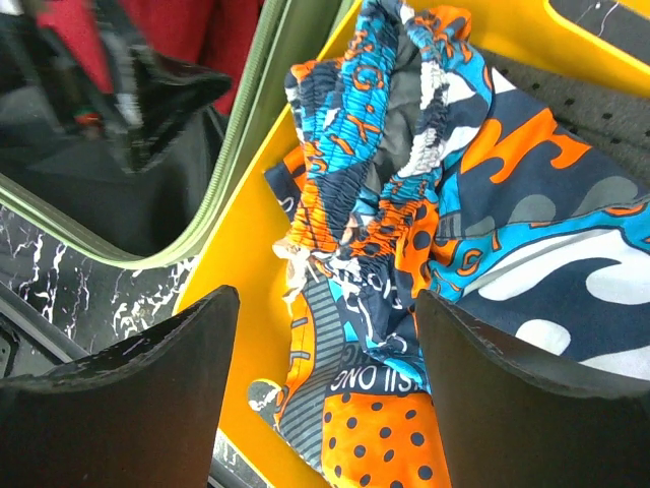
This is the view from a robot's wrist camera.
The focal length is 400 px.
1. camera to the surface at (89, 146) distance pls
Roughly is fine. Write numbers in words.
thirty-seven centimetres
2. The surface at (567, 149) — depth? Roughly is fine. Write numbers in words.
twenty centimetres
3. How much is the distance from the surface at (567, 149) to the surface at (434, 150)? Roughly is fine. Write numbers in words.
seven centimetres
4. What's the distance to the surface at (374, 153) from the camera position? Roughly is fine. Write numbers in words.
twenty centimetres
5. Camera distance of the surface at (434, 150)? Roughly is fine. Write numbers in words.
twenty centimetres
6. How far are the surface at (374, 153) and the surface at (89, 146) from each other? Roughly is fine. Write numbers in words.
thirty centimetres
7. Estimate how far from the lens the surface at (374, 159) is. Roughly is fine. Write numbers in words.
twenty centimetres
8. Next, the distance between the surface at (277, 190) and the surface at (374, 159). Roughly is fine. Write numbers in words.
six centimetres
